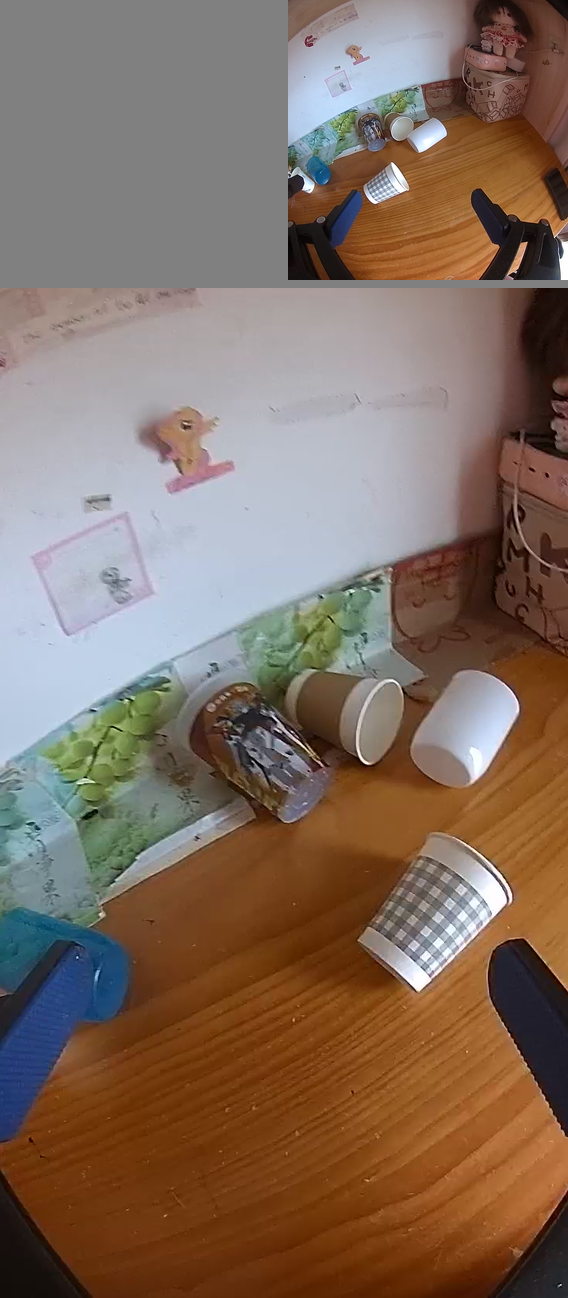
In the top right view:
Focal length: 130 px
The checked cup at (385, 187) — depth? roughly 23.7 centimeters
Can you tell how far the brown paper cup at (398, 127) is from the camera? roughly 35.5 centimeters
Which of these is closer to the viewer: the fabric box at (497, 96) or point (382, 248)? point (382, 248)
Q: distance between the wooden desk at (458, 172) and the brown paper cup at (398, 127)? roughly 19.6 centimeters
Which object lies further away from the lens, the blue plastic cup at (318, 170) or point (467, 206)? the blue plastic cup at (318, 170)
